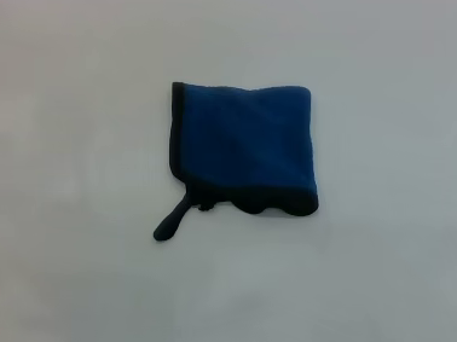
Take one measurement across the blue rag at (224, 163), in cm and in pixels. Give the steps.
Physical size ~ 11.0 cm
Edges: (171, 162), (312, 167)
Apparent size = sqrt((312 - 171)**2 + (167 - 162)**2) = 141 px
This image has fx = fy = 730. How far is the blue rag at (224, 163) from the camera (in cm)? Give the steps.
Depth = focal length * physical size / apparent size = 730 * 11.0 / 141 = 57.0 cm
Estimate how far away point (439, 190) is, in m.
0.573
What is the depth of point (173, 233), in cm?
54.7
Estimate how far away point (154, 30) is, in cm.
63.5
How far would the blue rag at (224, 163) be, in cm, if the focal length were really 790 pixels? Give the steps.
Depth = focal length * physical size / apparent size = 790 * 11.0 / 141 = 61.6 cm
